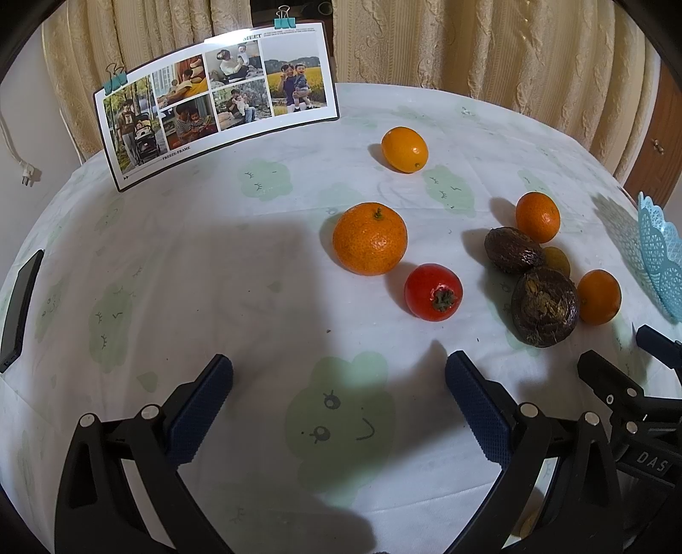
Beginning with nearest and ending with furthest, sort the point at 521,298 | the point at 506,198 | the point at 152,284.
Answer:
the point at 521,298 → the point at 152,284 → the point at 506,198

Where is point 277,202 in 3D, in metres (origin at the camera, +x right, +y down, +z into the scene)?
(-0.045, -0.058, 0.183)

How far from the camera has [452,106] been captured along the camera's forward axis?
1.081ft

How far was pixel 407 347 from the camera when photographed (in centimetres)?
11.8

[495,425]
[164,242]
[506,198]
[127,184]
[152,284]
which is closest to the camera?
[495,425]

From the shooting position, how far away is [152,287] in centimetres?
14.0

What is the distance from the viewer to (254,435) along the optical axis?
0.308 feet

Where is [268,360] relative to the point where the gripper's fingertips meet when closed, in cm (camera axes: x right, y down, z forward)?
(-3.2, 0.2, -1.6)

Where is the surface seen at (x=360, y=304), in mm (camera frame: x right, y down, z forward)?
(11, 11, 132)

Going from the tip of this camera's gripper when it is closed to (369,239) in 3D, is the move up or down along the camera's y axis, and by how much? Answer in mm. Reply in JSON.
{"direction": "up", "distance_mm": 55}

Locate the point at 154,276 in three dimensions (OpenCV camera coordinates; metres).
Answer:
(-0.125, -0.003, 0.146)

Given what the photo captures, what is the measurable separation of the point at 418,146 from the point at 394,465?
0.215 metres

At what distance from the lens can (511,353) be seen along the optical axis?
0.112 m

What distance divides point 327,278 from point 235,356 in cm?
6.4

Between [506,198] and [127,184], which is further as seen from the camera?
[127,184]

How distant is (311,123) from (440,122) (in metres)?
0.172

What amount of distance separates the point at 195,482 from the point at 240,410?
0.045m

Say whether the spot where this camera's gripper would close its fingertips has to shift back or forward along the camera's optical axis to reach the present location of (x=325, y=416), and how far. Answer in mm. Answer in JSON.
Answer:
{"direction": "back", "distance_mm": 31}

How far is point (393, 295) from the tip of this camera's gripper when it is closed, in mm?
40

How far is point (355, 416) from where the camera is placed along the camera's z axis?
99 millimetres

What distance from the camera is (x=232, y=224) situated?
17.1 centimetres

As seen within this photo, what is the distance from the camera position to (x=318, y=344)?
11.9 centimetres

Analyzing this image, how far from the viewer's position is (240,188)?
19.8cm

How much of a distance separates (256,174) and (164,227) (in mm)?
92

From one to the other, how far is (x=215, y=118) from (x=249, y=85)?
0.177 ft

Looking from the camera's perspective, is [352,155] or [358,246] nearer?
[358,246]

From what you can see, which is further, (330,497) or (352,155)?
(352,155)
